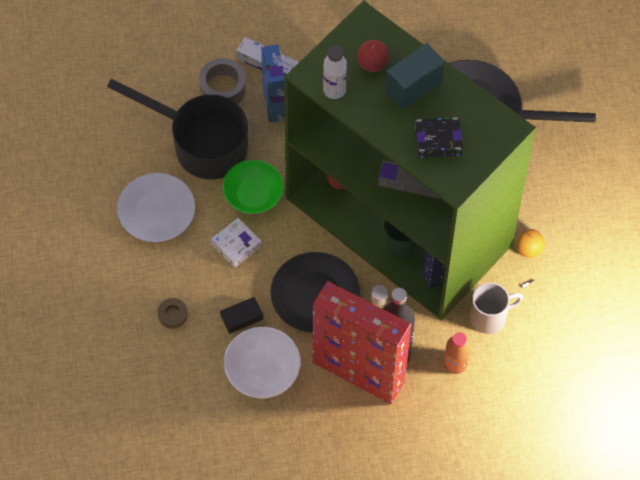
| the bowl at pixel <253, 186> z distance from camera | 4.77 metres |
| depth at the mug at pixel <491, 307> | 4.64 metres |
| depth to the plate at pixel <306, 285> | 4.66 metres |
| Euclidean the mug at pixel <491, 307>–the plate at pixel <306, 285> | 0.41 metres |
